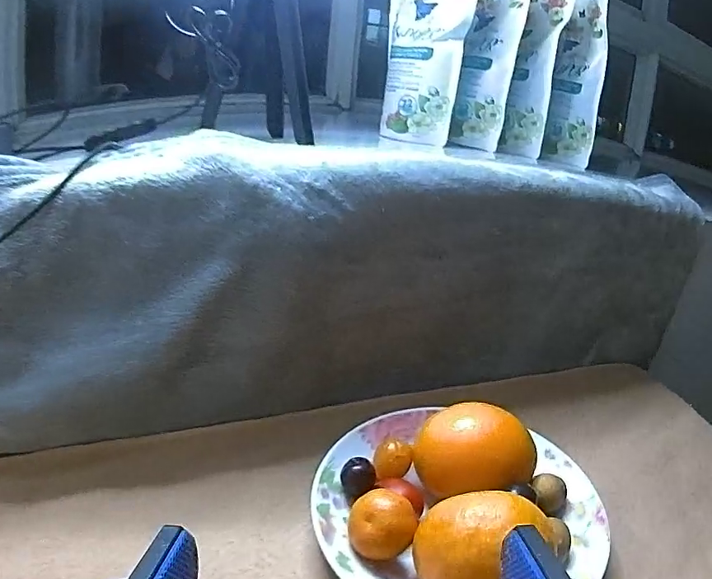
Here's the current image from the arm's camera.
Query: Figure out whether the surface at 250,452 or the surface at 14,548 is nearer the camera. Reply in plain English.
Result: That's the surface at 14,548.
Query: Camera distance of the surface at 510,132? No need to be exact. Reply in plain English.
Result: The surface at 510,132 sits about 54 centimeters away.
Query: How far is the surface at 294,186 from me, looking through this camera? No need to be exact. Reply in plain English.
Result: That's 29 centimeters.
